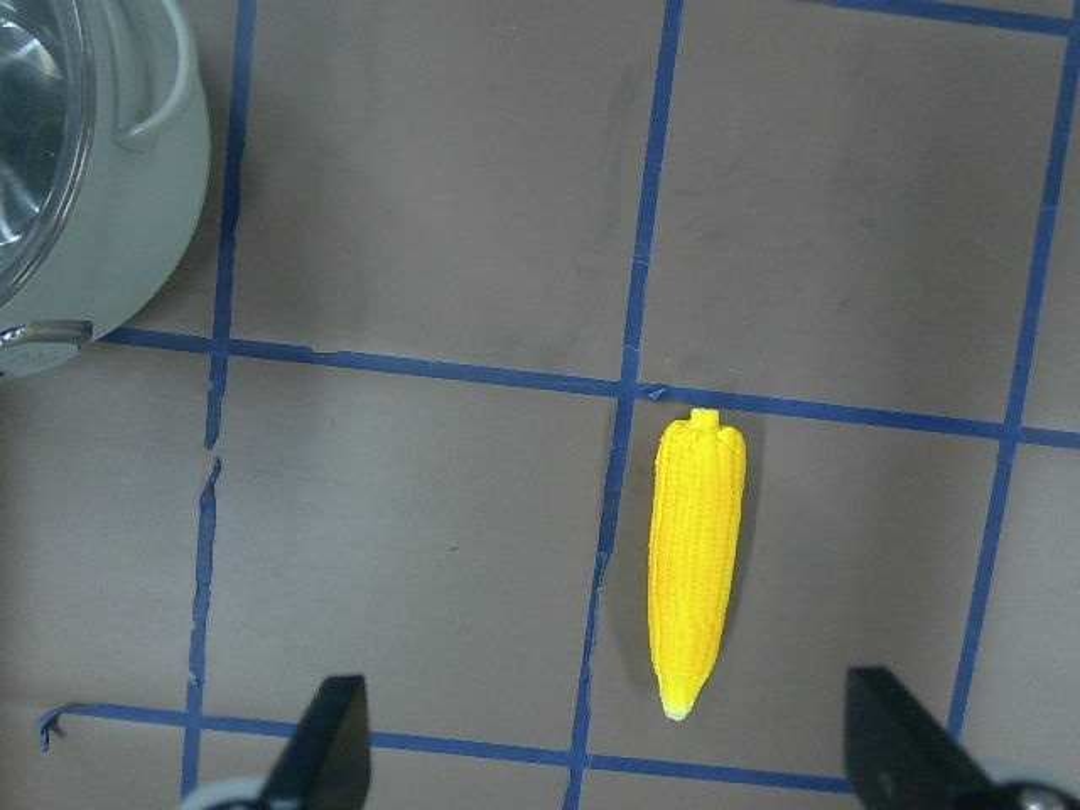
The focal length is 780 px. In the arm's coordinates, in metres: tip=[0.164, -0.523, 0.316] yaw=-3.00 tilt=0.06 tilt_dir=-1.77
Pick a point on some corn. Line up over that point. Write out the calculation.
Corn: at (702, 454)
Spot straight below the gripper: (558, 478)
Error right in the image ~ 0.078 m
Error up in the image ~ 0.017 m
Image right, in the arm's axes = (cos(yaw), sin(yaw)) = (cos(-3.00), sin(-3.00)) = (-0.990, -0.141)
Image up, in the arm's axes = (-sin(yaw), cos(yaw)) = (0.141, -0.990)
Move = error right * image right + error up * image up = 0.078 * (-0.990, -0.141) + 0.017 * (0.141, -0.990) = (-0.075, -0.028) m
Goal = tip + move = (0.164, -0.523) + (-0.075, -0.028) = (0.089, -0.551) m
Distance to move = sqrt((-0.075)**2 + (-0.028)**2) = 0.080 m
Lined up to begin with (within 0.02 m)? 0.080 >= 0.02, so no
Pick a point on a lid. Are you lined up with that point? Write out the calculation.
Lid: at (39, 139)
Spot straight below the gripper: (558, 478)
Error right in the image ~ -0.267 m
Error up in the image ~ 0.194 m
Image right, in the arm's axes = (cos(yaw), sin(yaw)) = (cos(-3.00), sin(-3.00)) = (-0.990, -0.141)
Image up, in the arm's axes = (-sin(yaw), cos(yaw)) = (0.141, -0.990)
Move = error right * image right + error up * image up = -0.267 * (-0.990, -0.141) + 0.194 * (0.141, -0.990) = (0.292, -0.154) m
Goal = tip + move = (0.164, -0.523) + (0.292, -0.154) = (0.456, -0.677) m
Distance to move = sqrt(0.292**2 + (-0.154)**2) = 0.330 m
Lined up (within 0.02 m)? 0.330 >= 0.02, so no
